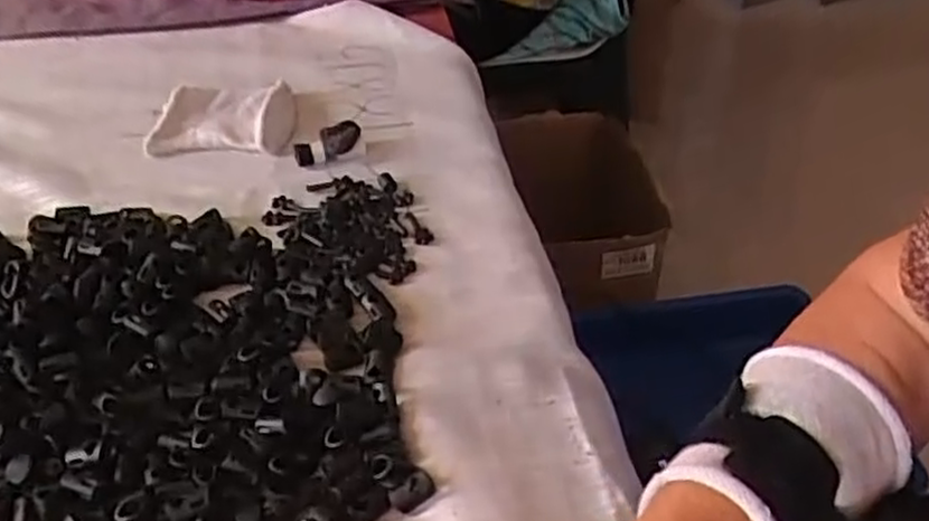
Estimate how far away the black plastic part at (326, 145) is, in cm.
55.6
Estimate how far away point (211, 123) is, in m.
0.572
